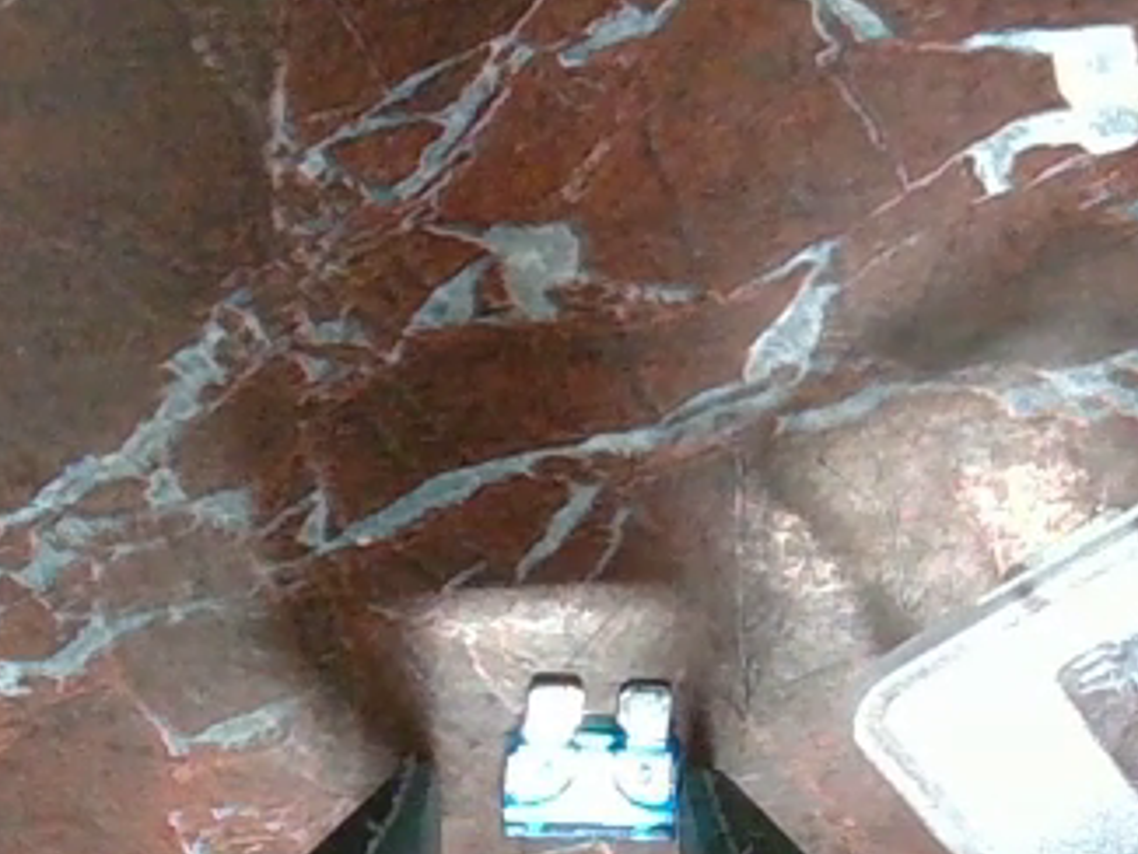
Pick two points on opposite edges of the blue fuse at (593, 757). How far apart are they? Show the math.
True size ≈ 1.9 cm
Endpoints: (505, 757), (681, 757)
Size in pixels = 681 - 505 = 176 px
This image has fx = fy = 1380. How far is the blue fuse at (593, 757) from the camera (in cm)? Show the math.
Depth = focal length × true size / size in pixels = 1380 × 1.9 / 176 = 14.9 cm
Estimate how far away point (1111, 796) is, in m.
0.123
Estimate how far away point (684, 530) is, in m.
0.130
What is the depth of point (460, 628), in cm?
13.6
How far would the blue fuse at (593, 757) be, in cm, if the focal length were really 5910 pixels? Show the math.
Depth = focal length × true size / size in pixels = 5910 × 1.9 / 176 = 63.8 cm
